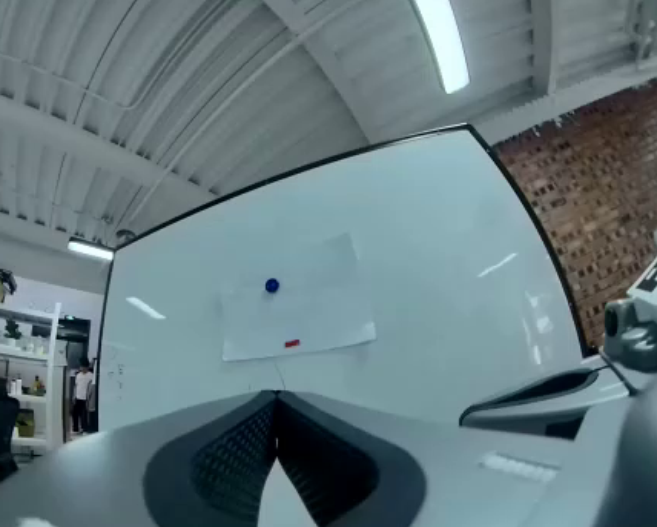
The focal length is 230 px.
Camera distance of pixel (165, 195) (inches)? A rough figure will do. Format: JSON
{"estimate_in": 69}
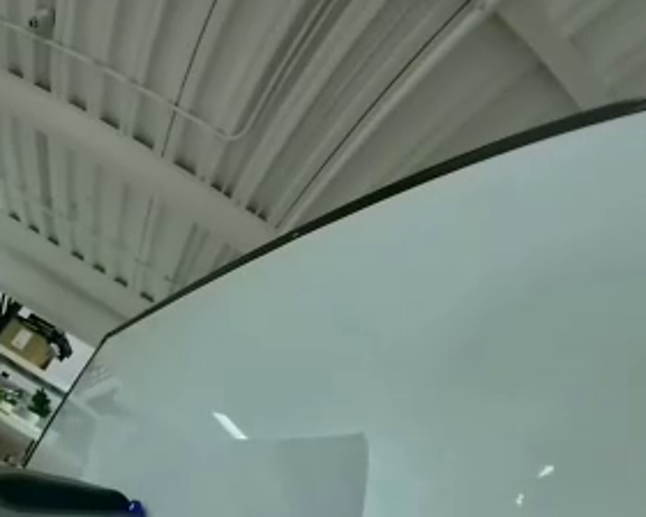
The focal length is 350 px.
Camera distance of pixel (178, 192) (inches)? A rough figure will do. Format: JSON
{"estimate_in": 73}
